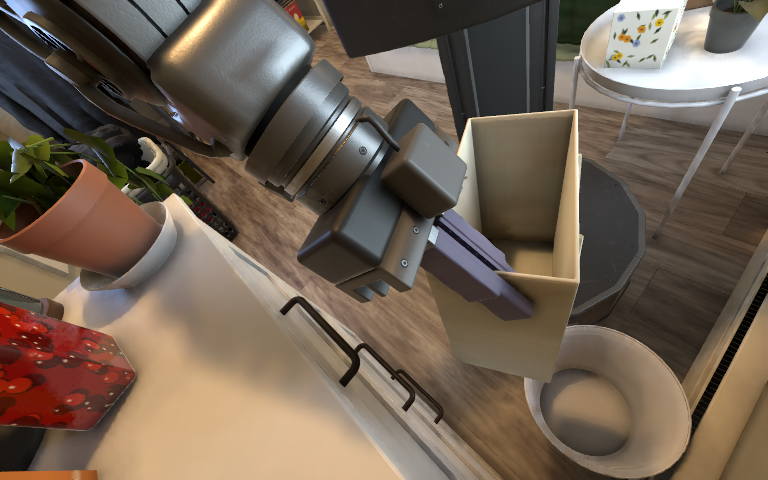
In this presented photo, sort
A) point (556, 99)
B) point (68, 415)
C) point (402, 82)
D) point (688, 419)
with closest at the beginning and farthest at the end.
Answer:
point (68, 415) → point (688, 419) → point (556, 99) → point (402, 82)

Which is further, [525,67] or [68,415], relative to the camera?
[525,67]

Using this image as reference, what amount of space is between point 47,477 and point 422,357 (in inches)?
35.57

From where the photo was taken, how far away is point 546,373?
317 millimetres

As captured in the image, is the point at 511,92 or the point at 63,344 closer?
the point at 63,344

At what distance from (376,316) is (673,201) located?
37.78 inches

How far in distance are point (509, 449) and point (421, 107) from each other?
1635 mm

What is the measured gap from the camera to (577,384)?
2.845 feet

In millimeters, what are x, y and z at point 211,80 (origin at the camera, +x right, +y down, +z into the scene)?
(-67, -62, 124)

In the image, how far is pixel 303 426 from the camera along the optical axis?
0.876 ft

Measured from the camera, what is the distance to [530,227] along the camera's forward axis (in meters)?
0.43

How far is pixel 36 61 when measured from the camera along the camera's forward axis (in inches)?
52.27

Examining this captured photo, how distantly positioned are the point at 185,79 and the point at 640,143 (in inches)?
60.03

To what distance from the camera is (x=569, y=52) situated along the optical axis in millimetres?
1249

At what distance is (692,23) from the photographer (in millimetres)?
757

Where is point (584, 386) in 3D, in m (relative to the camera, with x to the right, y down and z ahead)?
(0.540, 0.395, 0.859)

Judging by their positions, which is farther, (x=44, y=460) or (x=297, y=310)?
(x=297, y=310)

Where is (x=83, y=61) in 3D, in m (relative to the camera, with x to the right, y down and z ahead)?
(-0.120, -0.071, 0.127)

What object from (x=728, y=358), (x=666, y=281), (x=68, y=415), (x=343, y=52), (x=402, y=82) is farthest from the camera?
(x=343, y=52)

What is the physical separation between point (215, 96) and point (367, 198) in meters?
0.07

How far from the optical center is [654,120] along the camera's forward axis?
1229 mm

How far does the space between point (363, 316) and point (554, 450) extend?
27.51 inches

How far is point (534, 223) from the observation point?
16.51 inches
